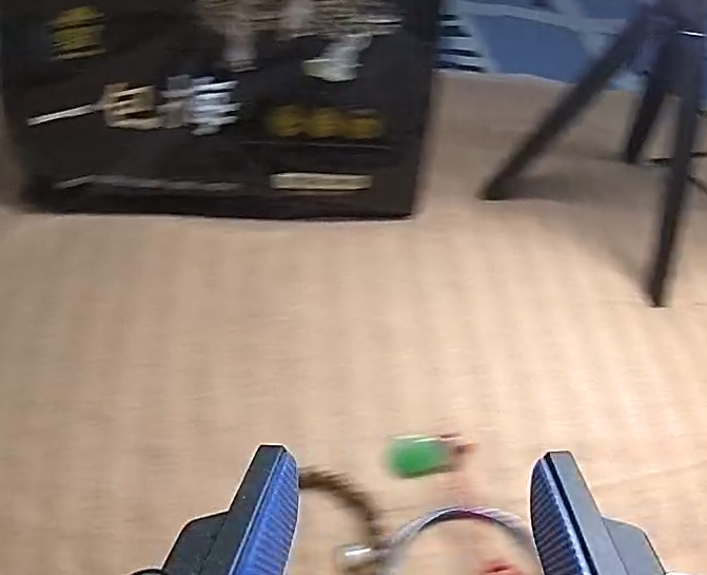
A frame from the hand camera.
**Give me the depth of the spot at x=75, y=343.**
roughly 29.4 cm

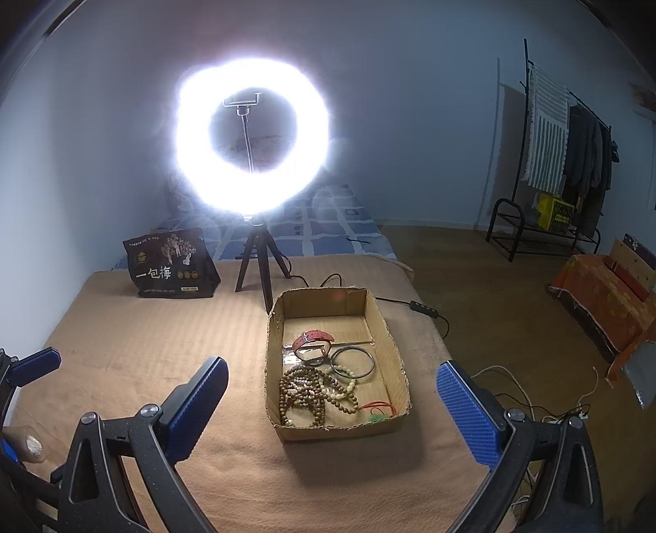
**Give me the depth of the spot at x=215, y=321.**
roughly 47.3 cm

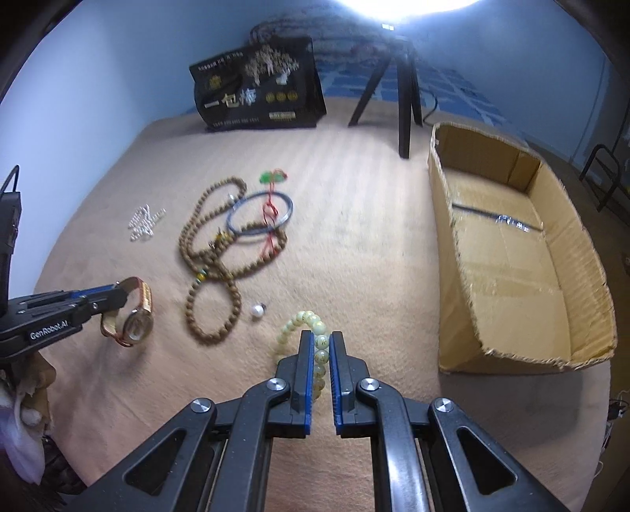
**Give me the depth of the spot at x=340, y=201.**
roughly 24.3 cm

